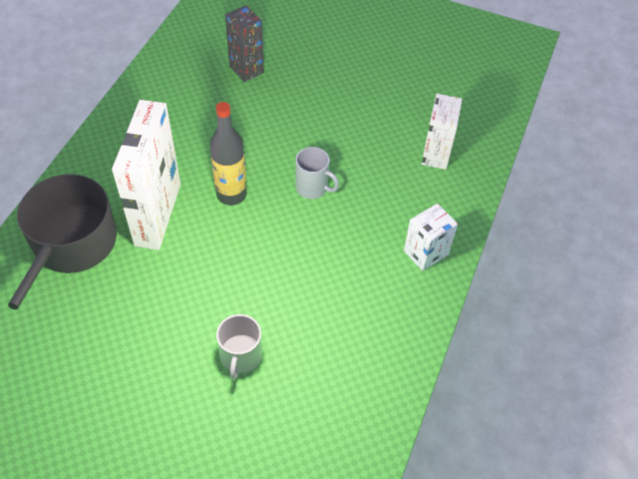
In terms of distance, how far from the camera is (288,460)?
1.574 meters

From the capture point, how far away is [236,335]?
1.722 m

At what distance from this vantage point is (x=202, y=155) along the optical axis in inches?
79.24

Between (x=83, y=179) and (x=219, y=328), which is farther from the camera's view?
(x=83, y=179)

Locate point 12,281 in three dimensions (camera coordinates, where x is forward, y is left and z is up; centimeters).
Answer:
(178.6, 69.2, -9.6)

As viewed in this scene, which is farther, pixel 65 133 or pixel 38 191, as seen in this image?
pixel 65 133

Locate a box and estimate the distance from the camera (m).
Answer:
[430,237], 1.737 m

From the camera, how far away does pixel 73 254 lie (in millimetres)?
1745

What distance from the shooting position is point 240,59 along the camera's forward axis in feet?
6.899

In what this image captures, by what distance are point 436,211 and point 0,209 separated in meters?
1.662

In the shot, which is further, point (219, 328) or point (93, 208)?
point (93, 208)

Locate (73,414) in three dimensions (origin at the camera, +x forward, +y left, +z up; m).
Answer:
(1.614, 0.501, -0.357)

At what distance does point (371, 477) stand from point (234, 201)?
73.1cm

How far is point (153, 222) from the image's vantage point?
175.9 centimetres

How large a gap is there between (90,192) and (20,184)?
1.072 m

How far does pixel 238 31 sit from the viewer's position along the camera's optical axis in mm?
2025

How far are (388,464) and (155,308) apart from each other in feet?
2.000

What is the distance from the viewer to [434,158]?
198.6cm
